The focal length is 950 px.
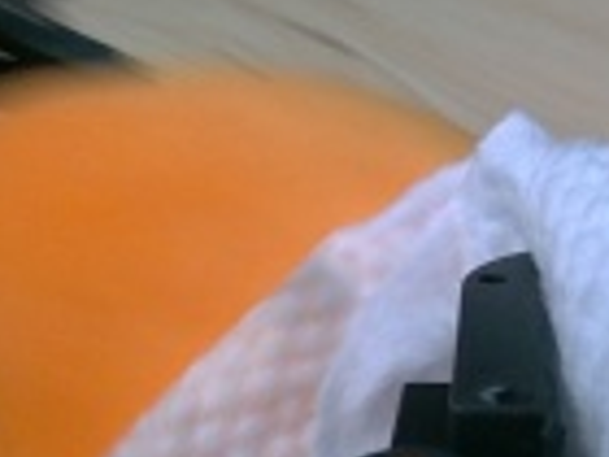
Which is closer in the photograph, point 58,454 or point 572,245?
point 572,245

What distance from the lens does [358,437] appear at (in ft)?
0.319

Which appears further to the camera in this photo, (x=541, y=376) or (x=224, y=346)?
(x=224, y=346)

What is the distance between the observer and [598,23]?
1.112ft

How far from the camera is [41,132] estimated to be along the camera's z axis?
0.135 meters

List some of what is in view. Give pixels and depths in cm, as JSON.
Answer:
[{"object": "white wet wipe", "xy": [602, 328], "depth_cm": 8.3}, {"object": "toy", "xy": [32, 328], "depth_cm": 11.9}]

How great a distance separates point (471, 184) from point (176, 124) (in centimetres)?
4.2

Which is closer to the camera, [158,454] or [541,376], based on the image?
[541,376]

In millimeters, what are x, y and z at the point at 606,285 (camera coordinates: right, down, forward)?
(28, 5, 85)

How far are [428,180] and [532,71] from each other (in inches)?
8.55

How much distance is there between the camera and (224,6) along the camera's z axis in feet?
1.459

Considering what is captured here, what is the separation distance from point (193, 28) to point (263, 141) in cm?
31.7

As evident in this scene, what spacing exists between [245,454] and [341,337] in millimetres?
17

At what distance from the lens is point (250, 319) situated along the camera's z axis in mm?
110

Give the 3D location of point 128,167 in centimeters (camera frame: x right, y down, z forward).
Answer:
(-2.2, -0.8, 13.0)

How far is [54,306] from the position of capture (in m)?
0.120

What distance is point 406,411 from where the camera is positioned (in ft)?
0.276

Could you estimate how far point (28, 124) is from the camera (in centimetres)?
13.7
